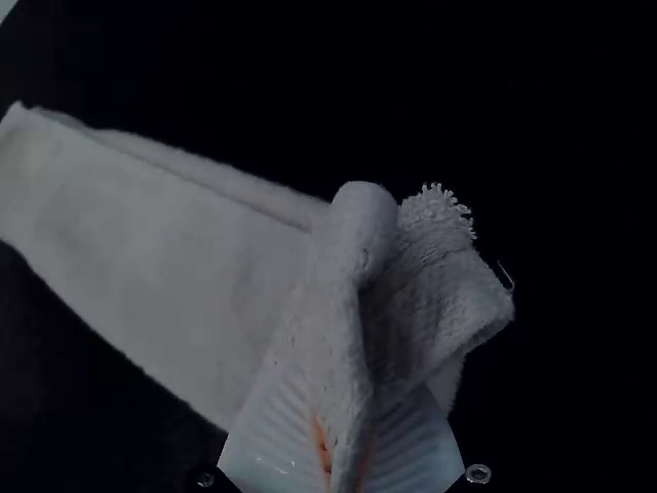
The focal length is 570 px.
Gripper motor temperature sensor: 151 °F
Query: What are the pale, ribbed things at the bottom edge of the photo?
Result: The gripper's fingers
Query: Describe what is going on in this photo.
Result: A gripper with pale, ribbed fingers reaches in from the bottom edge and has pale fabric bunched up between its fingers. A smooth, flat stretch of fabric extends to the left, and a rougher, textured part with a frayed edge is on the right. Everything is dimly lit against a very dark background.
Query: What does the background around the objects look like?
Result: Plain and almost black
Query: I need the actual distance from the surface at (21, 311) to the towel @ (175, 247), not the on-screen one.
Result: Approximately 5.2 inches.
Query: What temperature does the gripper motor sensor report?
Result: 151 °F
